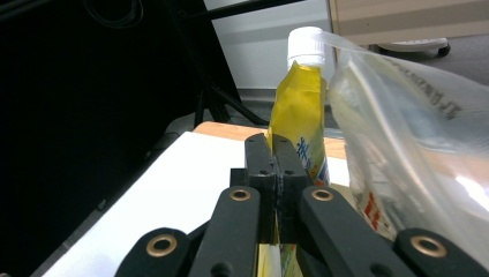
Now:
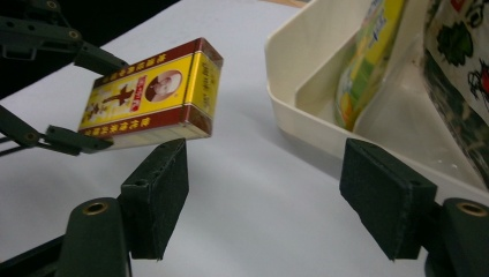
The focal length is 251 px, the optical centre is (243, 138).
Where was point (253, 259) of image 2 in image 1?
out of view
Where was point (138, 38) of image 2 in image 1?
[134, 200]
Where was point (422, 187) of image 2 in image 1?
on the gripper
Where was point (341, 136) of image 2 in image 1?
out of view
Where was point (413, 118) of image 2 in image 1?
out of view
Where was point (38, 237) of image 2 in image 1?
out of view
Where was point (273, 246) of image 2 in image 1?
out of view
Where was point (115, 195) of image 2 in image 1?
out of view
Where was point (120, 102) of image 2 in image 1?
out of view
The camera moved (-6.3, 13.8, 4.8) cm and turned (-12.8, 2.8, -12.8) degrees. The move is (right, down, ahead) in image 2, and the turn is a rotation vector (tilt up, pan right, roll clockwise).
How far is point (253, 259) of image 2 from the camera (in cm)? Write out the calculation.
In image 1: out of view, so can't triangulate
Depth by eye ≈ 18.7 cm
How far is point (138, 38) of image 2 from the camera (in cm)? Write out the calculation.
In image 1: (134, 200)
Lens distortion: small
With the camera's turn undone = (134, 200) rotated by (12.8, -2.8, 12.8) degrees = (116, 117)
Disparity in y = 117 - 38 = 79 px
Pixels from centre = 117 - 138 = -21 px
Depth = (focal length * move down - pixels from centre * move ahead) / disparity = (251 * 13.8 - (-21) * 4.8) / 79 = (3463.8 - (-100.8)) / 79 = 3564.6 / 79 = 45.1 cm
